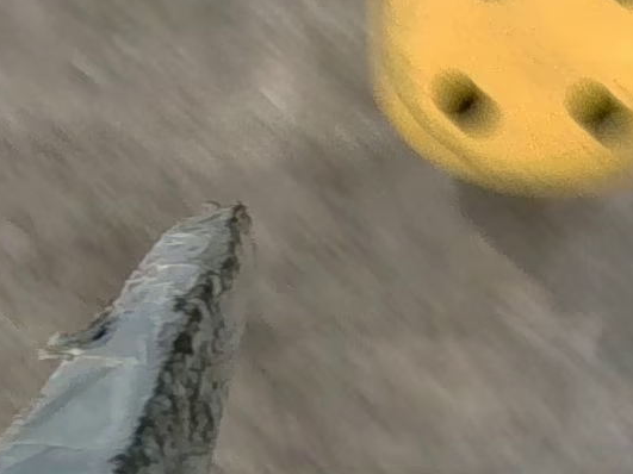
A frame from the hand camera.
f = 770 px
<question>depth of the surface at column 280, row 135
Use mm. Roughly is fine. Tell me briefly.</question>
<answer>196 millimetres.</answer>
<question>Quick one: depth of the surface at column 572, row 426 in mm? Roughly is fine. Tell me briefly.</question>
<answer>Roughly 212 millimetres.</answer>
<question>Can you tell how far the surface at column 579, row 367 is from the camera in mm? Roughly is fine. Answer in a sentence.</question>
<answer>I'd estimate 203 millimetres.</answer>
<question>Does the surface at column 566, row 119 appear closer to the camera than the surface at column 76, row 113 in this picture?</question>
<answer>yes</answer>
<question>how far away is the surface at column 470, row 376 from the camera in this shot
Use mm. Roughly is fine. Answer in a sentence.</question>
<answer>Its depth is about 214 millimetres.</answer>
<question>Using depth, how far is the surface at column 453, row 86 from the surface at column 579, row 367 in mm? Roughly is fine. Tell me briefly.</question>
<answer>About 107 millimetres apart.</answer>
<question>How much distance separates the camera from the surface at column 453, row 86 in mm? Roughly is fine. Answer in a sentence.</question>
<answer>That's 130 millimetres.</answer>
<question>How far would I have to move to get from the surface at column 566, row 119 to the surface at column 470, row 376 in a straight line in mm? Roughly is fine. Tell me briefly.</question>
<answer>106 millimetres</answer>
